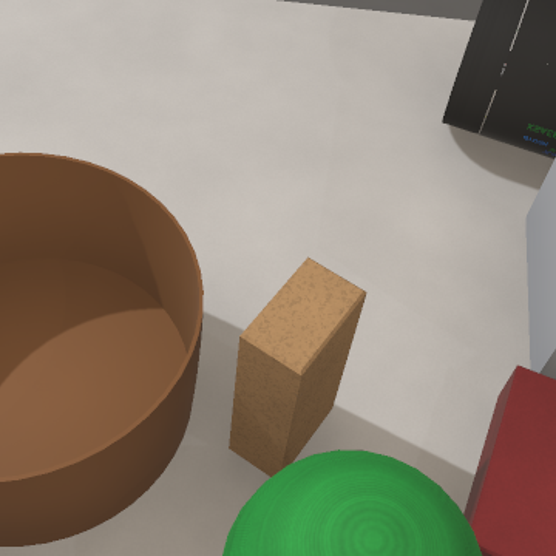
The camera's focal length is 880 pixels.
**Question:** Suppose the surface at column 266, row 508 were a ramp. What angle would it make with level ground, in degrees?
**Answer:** 51 degrees

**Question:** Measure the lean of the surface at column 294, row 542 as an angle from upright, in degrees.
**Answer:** 56 degrees

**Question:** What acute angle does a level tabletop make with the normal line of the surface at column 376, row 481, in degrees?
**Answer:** 62 degrees

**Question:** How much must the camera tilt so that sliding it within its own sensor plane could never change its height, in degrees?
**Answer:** 36 degrees

